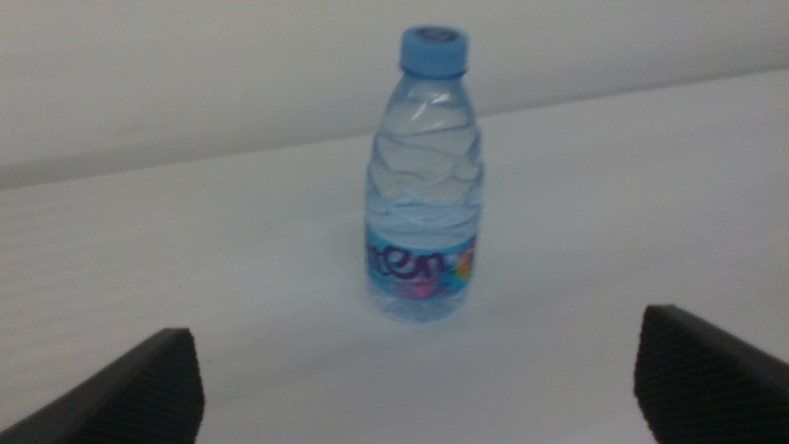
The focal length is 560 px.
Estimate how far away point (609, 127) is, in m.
0.563
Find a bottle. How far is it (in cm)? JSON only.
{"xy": [424, 185], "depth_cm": 27.4}
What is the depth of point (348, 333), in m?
0.342
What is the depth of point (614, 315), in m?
0.356
